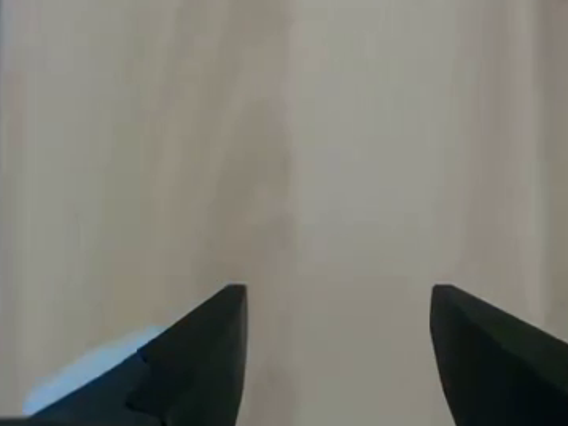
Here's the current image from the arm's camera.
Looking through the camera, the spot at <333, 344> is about 18cm away.
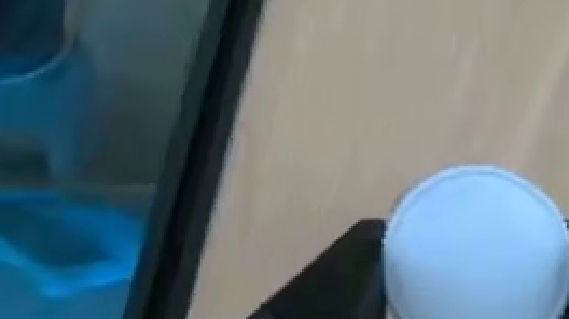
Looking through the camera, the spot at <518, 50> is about 17cm away.
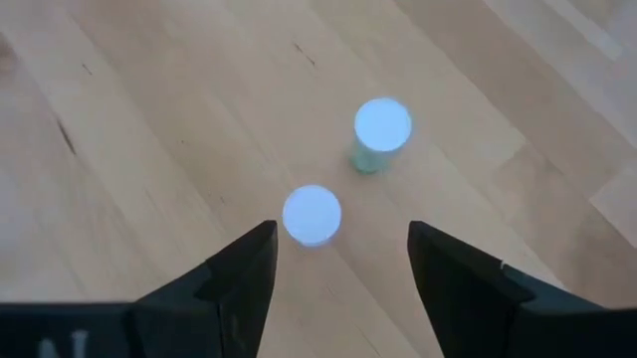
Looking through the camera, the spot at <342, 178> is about 21cm away.
